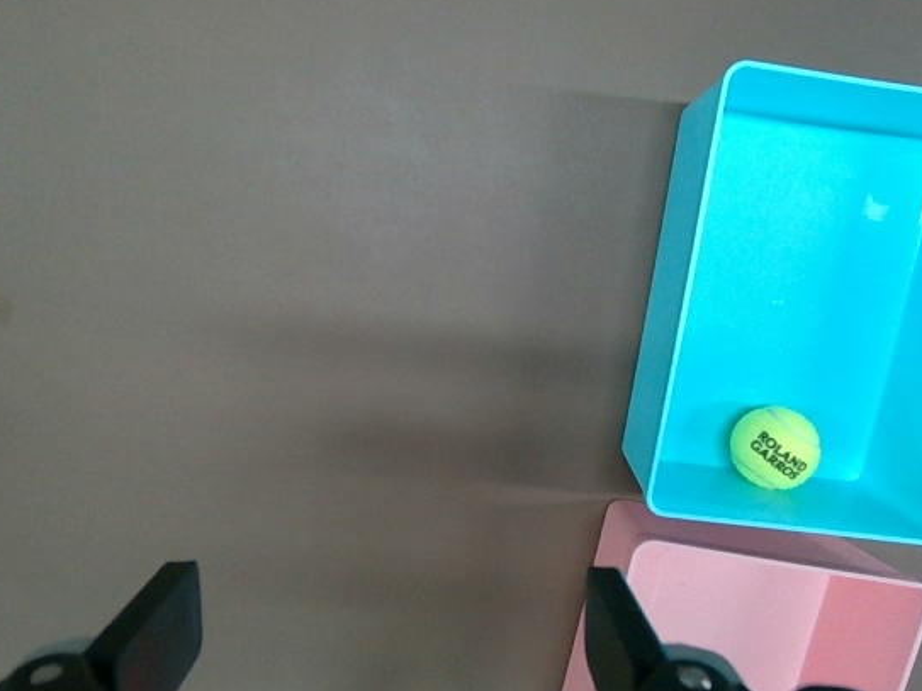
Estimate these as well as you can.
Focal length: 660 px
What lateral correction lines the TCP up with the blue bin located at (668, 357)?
Should be 18.0 centimeters to the right.
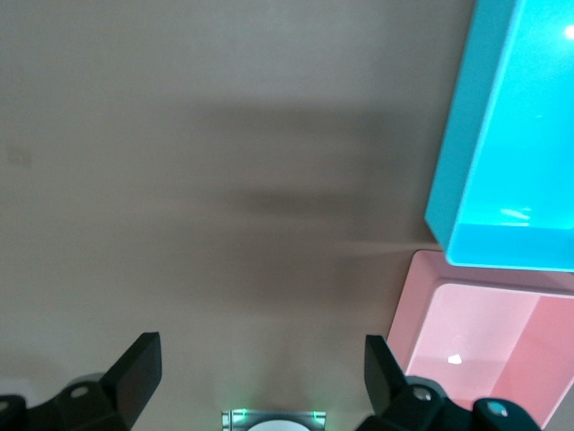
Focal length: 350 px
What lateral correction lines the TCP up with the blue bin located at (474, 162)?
Should be 20.5 centimeters to the right.
